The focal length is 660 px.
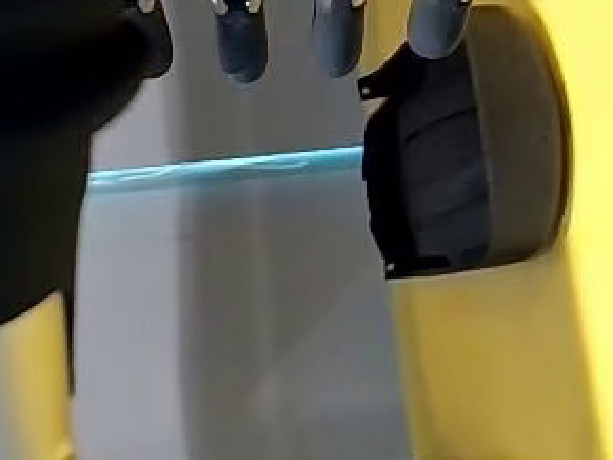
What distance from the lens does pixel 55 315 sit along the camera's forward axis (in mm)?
70

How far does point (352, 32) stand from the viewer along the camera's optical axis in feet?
0.621

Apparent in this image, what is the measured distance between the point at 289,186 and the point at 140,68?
3.040 feet

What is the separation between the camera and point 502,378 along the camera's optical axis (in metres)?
0.448

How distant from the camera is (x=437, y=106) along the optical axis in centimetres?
45.9

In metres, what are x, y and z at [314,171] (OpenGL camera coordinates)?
(0.012, 0.087, -0.990)

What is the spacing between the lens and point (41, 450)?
0.077 metres

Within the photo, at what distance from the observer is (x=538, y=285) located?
1.263 ft

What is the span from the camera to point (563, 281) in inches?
14.06

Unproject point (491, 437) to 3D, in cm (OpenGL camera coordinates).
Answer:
(12.9, -14.4, -47.9)

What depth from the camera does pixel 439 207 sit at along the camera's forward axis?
1.586 feet

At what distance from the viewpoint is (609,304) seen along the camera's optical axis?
0.319m

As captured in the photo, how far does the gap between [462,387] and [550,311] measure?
16.5 cm

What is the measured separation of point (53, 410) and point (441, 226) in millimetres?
431

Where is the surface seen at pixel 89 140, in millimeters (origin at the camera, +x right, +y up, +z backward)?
(-21, 8, -62)
